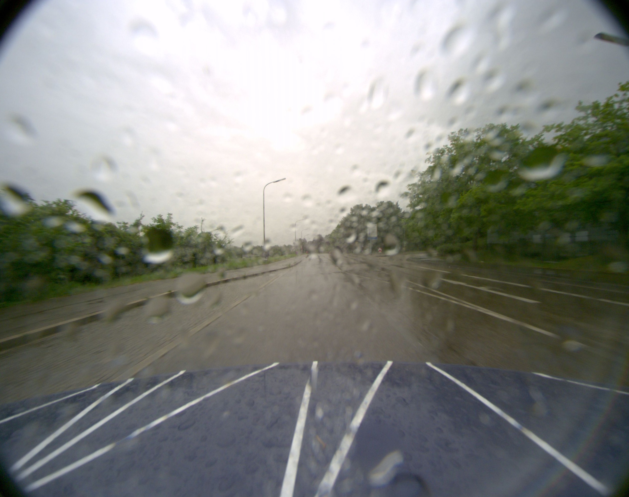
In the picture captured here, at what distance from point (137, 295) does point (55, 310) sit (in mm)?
2061

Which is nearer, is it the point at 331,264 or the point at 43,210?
the point at 43,210

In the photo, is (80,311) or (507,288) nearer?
(80,311)

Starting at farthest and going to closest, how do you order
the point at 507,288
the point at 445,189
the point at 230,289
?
the point at 445,189
the point at 507,288
the point at 230,289

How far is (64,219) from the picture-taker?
36.7 ft

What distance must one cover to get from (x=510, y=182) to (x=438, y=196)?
5.38 m

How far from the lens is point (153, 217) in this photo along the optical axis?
24.1m

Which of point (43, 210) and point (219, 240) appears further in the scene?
point (219, 240)

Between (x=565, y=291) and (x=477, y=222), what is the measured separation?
44.5 feet

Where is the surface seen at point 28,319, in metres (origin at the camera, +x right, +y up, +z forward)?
(-7.16, -1.70, 5.52)

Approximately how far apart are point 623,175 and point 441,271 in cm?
813

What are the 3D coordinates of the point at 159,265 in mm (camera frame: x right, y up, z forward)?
(-11508, -1056, 16272)

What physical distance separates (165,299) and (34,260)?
13.3ft

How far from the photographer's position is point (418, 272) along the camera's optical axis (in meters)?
12.2

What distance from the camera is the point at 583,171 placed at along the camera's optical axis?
424 inches

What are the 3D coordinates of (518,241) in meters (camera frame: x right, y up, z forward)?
(23.15, 1.04, 25.24)

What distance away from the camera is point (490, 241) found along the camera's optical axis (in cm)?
2938

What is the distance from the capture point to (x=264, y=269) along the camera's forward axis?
17.5m

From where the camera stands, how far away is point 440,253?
28570mm

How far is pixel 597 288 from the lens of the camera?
714 cm

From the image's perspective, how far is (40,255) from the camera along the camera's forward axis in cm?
771

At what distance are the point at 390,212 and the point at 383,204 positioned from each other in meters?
4.77

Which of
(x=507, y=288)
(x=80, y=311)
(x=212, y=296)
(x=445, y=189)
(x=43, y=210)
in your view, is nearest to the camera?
(x=80, y=311)
